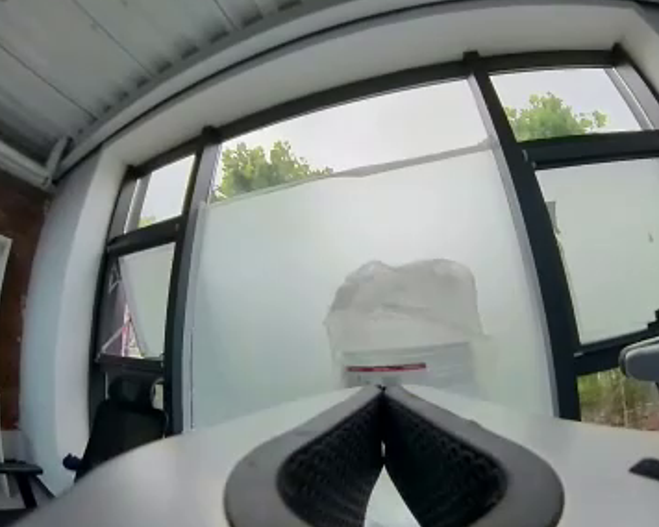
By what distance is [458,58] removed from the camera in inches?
47.03

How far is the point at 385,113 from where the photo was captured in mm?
1345

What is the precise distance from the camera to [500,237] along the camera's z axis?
3.150 ft

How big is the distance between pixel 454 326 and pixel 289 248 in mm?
1013

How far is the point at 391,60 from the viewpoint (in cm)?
126.5

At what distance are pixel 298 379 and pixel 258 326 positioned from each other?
31.0 centimetres

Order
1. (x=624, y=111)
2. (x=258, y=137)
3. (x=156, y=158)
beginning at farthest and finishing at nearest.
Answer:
(x=156, y=158) > (x=258, y=137) > (x=624, y=111)

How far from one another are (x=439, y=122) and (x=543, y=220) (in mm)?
703

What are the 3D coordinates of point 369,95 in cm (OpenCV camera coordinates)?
(19.7, -93.5, 139.4)

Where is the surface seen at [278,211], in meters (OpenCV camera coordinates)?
(-0.259, -0.259, 1.407)

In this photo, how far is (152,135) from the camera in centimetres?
178.3

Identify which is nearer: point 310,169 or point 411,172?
point 411,172

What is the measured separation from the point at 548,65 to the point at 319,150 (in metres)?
1.360

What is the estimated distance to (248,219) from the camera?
1472mm

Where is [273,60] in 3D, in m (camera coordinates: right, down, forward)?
(-0.332, -1.066, 1.291)

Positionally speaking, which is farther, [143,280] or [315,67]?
[143,280]

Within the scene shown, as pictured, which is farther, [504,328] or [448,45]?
[448,45]

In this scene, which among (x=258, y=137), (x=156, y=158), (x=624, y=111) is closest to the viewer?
(x=624, y=111)

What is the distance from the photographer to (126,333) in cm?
177.8

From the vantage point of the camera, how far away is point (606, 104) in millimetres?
863

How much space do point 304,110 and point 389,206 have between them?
2.770 ft

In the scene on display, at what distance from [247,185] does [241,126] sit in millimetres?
465

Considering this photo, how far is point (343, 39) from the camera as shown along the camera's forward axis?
1.167 metres
